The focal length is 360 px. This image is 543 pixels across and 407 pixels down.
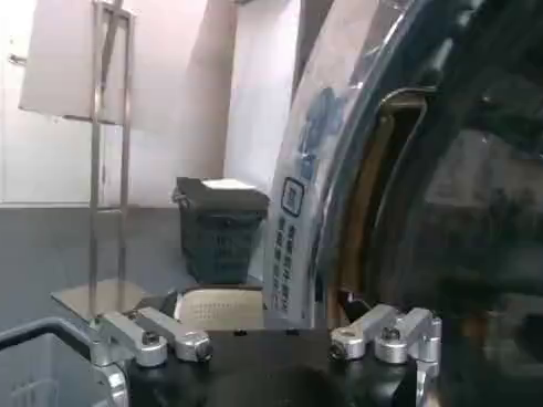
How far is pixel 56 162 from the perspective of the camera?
2820mm

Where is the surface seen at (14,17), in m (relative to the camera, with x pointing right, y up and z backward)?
(-1.869, 1.356, -2.462)

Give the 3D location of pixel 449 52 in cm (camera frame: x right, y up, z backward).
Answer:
(7.7, 6.6, -16.4)

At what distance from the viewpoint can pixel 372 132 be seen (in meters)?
0.18

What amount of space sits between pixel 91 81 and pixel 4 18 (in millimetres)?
2014

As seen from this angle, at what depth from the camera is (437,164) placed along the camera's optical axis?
19.6 centimetres

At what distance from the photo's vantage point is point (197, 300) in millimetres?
993

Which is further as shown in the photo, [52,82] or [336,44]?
[52,82]

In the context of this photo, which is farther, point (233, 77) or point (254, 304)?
point (233, 77)

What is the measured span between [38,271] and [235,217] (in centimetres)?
91.9

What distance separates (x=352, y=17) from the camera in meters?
0.17

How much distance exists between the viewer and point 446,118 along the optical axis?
0.18 m

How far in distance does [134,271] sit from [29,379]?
102.0 centimetres

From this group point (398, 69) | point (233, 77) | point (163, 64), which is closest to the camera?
point (398, 69)

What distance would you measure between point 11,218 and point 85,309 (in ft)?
5.53

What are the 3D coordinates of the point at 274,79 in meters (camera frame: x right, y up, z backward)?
(0.010, 0.567, -1.661)

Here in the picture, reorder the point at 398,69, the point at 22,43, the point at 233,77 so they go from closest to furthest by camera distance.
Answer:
1. the point at 398,69
2. the point at 233,77
3. the point at 22,43

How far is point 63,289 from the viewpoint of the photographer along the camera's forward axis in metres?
1.38

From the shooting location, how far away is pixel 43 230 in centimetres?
218.1

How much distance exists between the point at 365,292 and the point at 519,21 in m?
0.15

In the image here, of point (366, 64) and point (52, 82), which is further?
point (52, 82)

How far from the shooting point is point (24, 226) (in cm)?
224.4

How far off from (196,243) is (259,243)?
33.7 cm
